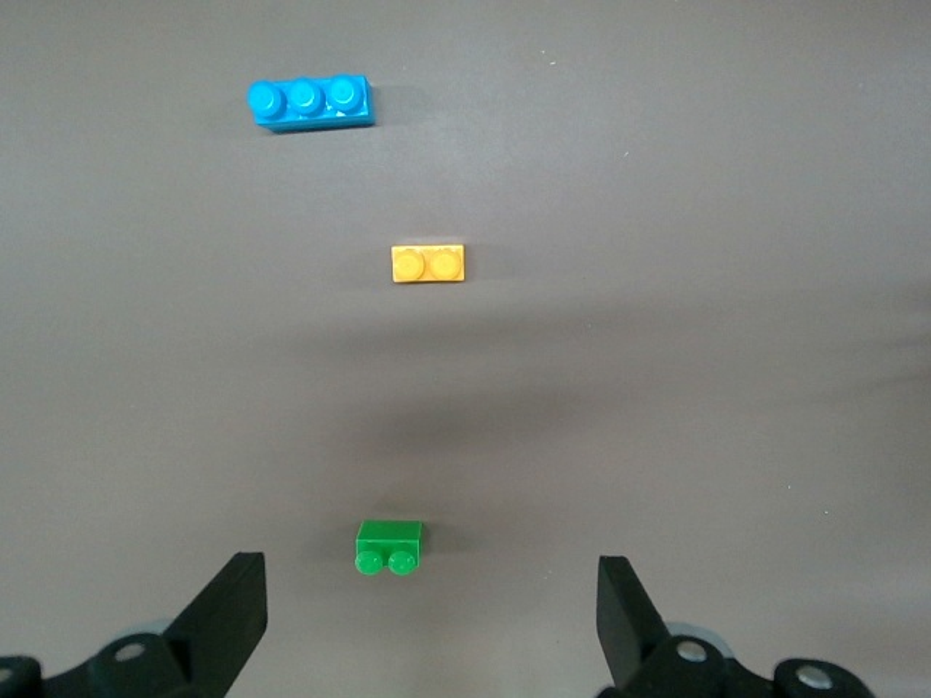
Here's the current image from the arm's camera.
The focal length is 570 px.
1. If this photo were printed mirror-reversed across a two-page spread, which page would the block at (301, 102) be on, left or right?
right
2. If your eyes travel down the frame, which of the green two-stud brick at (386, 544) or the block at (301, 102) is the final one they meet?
the green two-stud brick
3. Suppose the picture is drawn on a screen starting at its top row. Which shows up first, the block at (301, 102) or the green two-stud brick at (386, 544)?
the block
